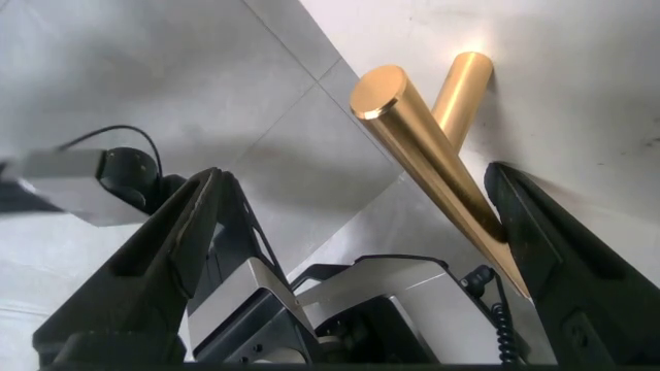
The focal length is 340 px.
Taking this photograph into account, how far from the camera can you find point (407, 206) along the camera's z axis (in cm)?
89.8

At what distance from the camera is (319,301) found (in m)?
0.78

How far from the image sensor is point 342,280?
81.1cm

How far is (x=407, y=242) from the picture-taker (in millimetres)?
854

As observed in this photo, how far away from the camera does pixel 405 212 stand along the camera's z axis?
89.6cm

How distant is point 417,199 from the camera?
0.89 meters
